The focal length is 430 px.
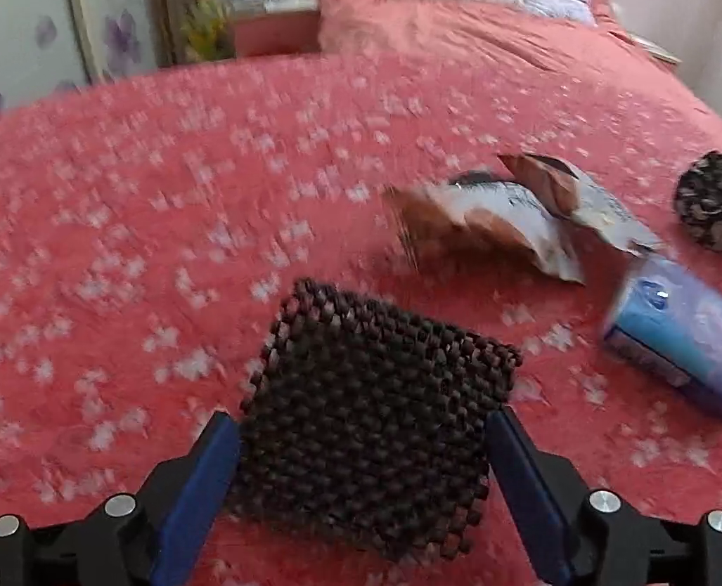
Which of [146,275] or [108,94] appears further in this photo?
[108,94]

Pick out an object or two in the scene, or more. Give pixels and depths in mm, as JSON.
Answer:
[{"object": "black beaded mat", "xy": [375, 412], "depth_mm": 120}, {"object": "blue tissue pack", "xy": [685, 341], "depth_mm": 123}]

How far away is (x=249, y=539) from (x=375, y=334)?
2.81 inches

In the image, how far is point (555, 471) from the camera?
8.1 centimetres

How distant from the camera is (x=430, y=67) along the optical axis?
1.048ft

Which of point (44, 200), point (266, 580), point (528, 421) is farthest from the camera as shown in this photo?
point (44, 200)

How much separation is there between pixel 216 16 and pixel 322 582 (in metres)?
2.155

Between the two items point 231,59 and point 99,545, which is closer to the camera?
point 99,545

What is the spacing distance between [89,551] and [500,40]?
1.554m

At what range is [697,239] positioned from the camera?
7.59 inches

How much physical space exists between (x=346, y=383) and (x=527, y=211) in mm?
97

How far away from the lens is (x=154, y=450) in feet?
0.379

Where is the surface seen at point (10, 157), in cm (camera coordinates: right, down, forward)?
(-26.9, -10.7, 24.0)

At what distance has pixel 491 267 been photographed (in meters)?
0.170

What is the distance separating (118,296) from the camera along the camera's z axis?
0.154 meters

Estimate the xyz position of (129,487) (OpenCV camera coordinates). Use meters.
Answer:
(-0.069, 0.057, 0.107)

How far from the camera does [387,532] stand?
0.327ft

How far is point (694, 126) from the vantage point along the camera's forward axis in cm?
31.5
